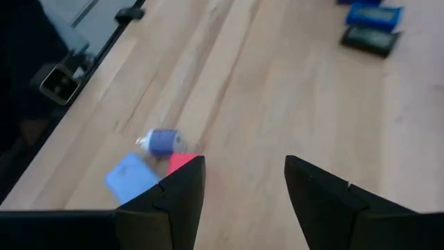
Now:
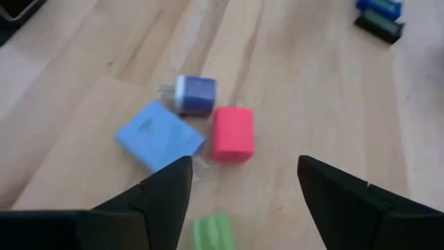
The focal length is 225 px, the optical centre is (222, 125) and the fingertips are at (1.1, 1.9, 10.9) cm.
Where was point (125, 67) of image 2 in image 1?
[126, 124]
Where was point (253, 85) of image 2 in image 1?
[220, 126]
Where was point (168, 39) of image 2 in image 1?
[158, 96]
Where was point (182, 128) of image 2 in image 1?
[145, 172]
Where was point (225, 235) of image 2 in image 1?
out of view
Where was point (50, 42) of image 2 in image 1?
[84, 113]
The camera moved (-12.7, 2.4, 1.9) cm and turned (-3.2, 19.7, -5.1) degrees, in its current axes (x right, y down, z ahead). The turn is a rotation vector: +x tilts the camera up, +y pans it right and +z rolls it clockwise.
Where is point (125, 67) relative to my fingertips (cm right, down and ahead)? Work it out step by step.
Same point in image 1: (126, 124)
Lens distortion: small
Without the rotation = (126, 124) rotated by (3.2, -19.7, 5.1) degrees = (14, 95)
Shift in x = 14 − 125 = -111 px
Pixels from centre = 14 − 222 = -208 px
Depth = (focal length × move right − pixels from centre × move ahead) / shift = (225 × (-12.7) − (-208) × 1.9) / (-111) = (-2857.5 − (-395.2)) / (-111) = -2462.3 / (-111) = 22.2 cm
Right of the camera = (x − centre x) × depth / focal length = (125 − 222) × 22.2 / 225 = -9.6 cm
Down from the camera = (y − centre y) × depth / focal length = (67 − 125) × 22.2 / 225 = -5.7 cm
Offset = (right, down, depth) − fingertips = (-9.6, -5.7, 22.2) − (1.1, 1.9, 10.9) = (-10.7, -7.6, 11.3) cm
Would the fingertips close on that exact spot? no
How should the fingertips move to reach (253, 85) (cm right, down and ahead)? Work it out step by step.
Same point in image 1: (220, 126)
Lens distortion: small
Without the rotation = (220, 126) rotated by (3.2, -19.7, 5.1) degrees = (140, 109)
Shift in x = 140 − 253 = -113 px
Pixels from centre = 140 − 222 = -82 px
Depth = (focal length × move right − pixels from centre × move ahead) / shift = (225 × (-12.7) − (-82) × 1.9) / (-113) = (-2857.5 − (-155.8)) / (-113) = -2701.7 / (-113) = 23.9 cm
Right of the camera = (x − centre x) × depth / focal length = (253 − 222) × 23.9 / 225 = 3.3 cm
Down from the camera = (y − centre y) × depth / focal length = (85 − 125) × 23.9 / 225 = -4.2 cm
Offset = (right, down, depth) − fingertips = (3.3, -4.2, 23.9) − (1.1, 1.9, 10.9) = (2.2, -6.1, 13.0) cm
Would the fingertips close on that exact spot? no
